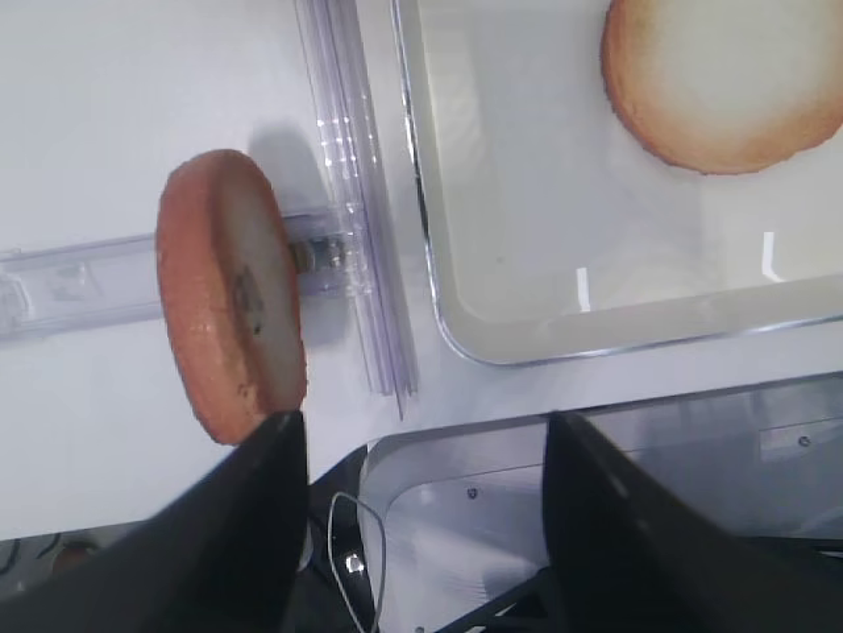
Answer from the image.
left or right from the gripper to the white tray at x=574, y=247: right
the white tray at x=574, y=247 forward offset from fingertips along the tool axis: 15.3 cm
